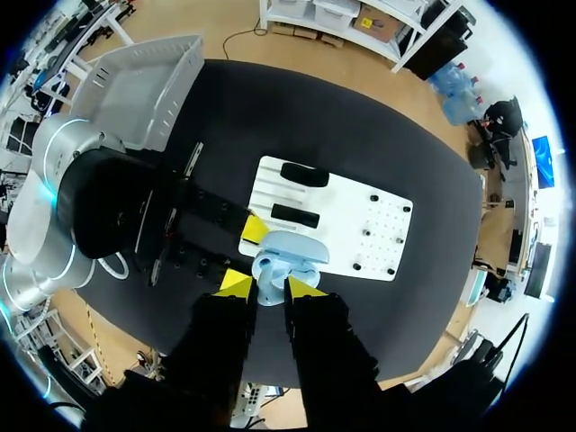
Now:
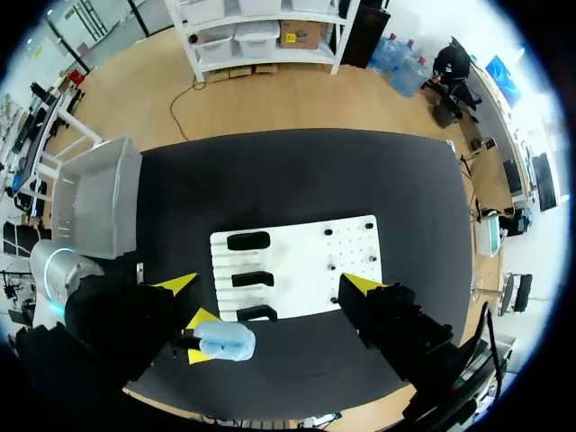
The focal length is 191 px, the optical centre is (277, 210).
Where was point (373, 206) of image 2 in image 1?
[411, 195]
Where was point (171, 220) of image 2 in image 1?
[219, 130]
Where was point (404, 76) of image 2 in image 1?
[456, 105]
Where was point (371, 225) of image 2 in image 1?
[408, 209]
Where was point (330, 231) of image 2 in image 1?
[376, 198]
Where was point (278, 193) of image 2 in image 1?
[340, 145]
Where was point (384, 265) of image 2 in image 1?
[405, 252]
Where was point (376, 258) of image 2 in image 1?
[402, 242]
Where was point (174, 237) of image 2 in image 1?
[216, 148]
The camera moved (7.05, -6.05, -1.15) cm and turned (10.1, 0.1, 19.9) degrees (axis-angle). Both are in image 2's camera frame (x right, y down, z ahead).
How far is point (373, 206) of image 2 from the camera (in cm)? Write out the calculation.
Match in image 1: (411, 195)
Lens distortion: too large to triangulate
Estimated depth ≈ 33.0 cm
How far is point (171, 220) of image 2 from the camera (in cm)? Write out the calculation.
Match in image 1: (219, 130)
Lens distortion: too large to triangulate
Estimated depth ≈ 32.3 cm
